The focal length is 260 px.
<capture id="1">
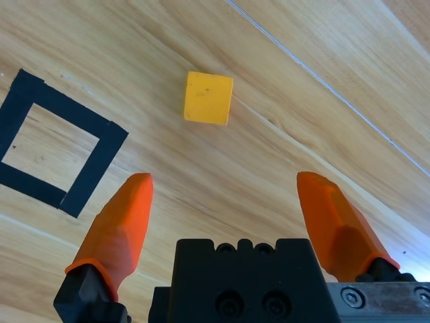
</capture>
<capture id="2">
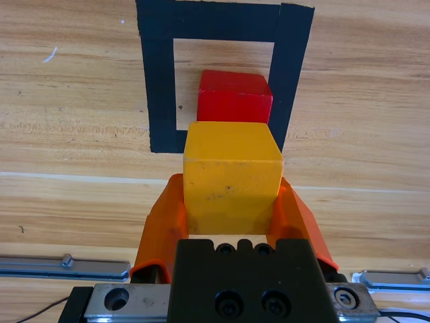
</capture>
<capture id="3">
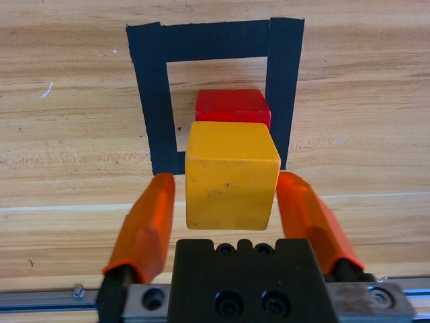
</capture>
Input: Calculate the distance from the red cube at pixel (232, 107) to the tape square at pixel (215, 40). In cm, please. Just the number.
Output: 4.6
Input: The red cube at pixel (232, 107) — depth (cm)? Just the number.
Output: 13.9
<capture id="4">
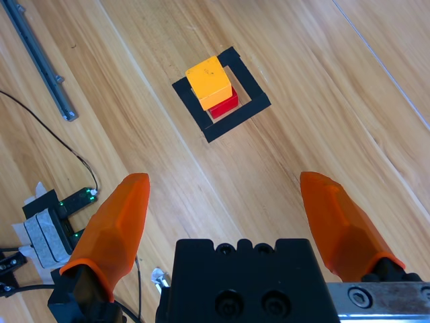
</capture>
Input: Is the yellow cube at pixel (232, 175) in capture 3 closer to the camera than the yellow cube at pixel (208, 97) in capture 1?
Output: yes
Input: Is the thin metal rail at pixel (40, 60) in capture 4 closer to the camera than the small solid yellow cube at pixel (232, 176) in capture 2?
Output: no
